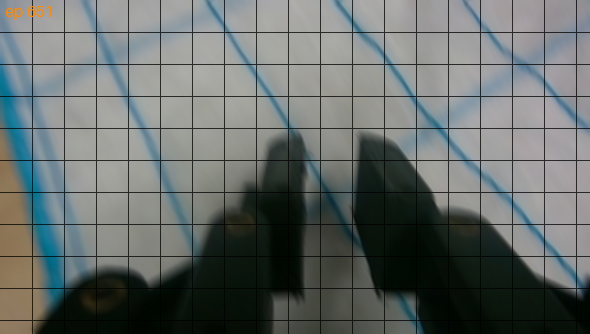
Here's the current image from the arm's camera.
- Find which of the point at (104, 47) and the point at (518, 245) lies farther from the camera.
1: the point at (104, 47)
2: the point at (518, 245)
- 1
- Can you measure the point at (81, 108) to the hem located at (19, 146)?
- 0.026 m
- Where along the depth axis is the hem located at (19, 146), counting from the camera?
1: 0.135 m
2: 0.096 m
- 1
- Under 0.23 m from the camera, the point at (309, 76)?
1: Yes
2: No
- 1
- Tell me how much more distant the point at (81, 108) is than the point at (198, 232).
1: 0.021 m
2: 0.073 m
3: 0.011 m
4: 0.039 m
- 1
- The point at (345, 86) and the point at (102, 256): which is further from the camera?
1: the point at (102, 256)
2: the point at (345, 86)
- 2
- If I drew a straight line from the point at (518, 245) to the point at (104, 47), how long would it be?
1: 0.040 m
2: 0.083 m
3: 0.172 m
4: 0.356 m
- 3
